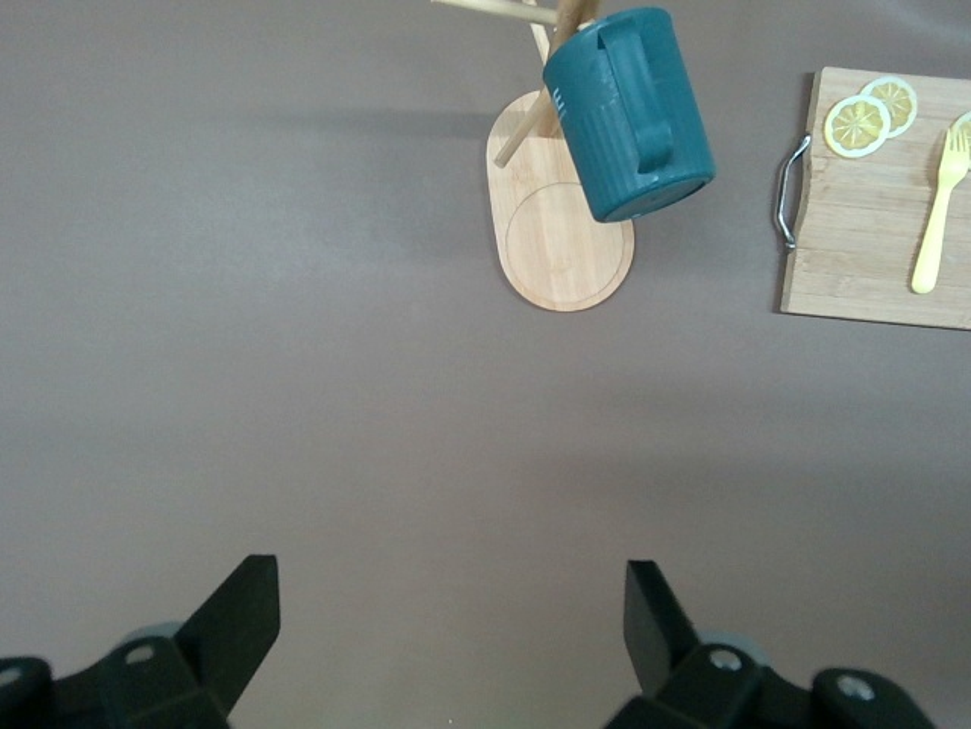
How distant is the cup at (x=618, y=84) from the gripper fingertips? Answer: 27.1 cm
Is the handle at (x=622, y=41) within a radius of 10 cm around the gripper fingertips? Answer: No
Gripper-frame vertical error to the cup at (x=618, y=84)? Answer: Up 20.1 cm
